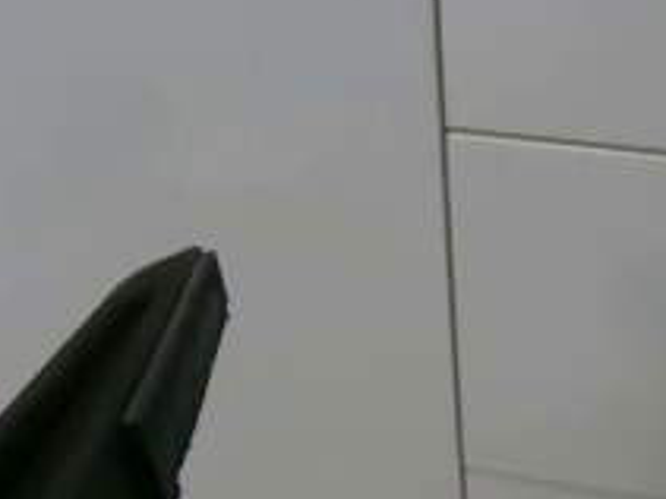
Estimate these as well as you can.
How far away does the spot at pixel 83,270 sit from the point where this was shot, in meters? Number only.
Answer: 0.595
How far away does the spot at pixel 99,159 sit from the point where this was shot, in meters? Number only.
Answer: 0.550
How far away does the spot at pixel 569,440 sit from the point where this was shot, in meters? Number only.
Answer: 0.544
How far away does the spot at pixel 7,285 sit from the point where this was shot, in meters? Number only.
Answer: 0.623
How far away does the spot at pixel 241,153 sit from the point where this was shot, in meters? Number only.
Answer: 0.518
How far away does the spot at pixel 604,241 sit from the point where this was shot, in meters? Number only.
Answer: 0.473
